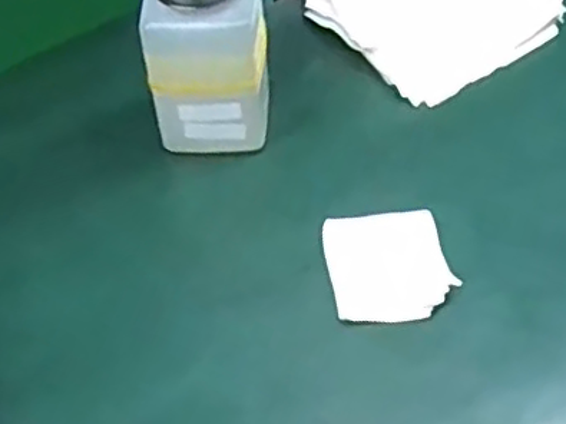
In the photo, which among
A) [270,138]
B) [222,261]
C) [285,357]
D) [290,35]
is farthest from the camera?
[290,35]

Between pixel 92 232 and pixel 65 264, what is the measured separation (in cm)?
2.1

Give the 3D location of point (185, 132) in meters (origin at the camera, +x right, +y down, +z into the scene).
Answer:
(-0.046, -0.037, 0.401)

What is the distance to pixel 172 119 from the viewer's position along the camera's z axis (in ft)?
1.300

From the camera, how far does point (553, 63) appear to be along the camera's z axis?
44.3 cm

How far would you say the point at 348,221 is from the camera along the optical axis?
1.252 feet

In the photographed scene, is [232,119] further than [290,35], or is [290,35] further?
[290,35]

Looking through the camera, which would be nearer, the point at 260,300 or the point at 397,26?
the point at 260,300

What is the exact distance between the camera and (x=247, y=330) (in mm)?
354

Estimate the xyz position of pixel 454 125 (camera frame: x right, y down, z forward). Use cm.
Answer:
(8.7, -4.3, 42.6)

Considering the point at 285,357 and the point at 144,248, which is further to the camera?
the point at 144,248

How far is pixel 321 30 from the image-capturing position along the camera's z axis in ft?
1.524

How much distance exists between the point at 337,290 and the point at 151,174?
0.382 ft

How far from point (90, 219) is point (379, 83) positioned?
0.534ft

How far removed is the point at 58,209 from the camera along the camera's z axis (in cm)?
40.6

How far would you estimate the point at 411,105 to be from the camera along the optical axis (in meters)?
0.432

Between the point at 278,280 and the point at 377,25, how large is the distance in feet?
0.523

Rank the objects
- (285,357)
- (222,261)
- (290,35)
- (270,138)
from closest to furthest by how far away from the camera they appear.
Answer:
(285,357) → (222,261) → (270,138) → (290,35)

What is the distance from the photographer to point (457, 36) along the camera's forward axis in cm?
44.8

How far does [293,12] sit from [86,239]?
0.177 m

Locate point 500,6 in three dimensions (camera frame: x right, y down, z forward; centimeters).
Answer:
(11.7, -10.9, 45.4)

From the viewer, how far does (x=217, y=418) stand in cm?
32.7
